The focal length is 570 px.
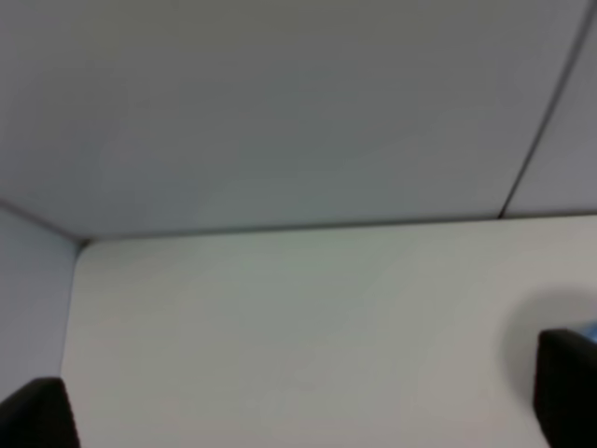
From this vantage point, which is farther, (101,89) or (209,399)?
(209,399)

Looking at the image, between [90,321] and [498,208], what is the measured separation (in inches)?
14.86

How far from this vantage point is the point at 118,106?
1.131ft

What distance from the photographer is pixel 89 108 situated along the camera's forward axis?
13.70 inches

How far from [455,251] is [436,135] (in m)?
0.156

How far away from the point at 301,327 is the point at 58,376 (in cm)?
22.5

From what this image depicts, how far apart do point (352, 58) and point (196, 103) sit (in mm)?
100

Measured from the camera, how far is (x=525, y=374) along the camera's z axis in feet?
1.462

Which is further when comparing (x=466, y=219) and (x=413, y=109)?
(x=466, y=219)

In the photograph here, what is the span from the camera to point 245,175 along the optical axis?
42.6 cm

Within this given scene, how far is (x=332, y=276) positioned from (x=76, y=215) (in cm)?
23.5

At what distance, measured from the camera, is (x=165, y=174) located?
42.8 cm

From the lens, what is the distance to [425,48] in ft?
0.941

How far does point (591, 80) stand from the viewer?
0.308m

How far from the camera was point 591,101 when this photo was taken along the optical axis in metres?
0.327

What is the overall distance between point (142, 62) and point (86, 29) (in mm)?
32

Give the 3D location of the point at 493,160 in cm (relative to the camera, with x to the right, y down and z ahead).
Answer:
(13.6, -4.2, 39.5)

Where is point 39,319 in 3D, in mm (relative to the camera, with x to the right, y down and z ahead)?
(-240, 92, 533)

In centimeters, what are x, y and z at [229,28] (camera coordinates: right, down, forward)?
(-3.3, -9.4, 27.8)

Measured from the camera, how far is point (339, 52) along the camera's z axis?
292mm

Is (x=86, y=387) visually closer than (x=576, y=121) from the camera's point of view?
No
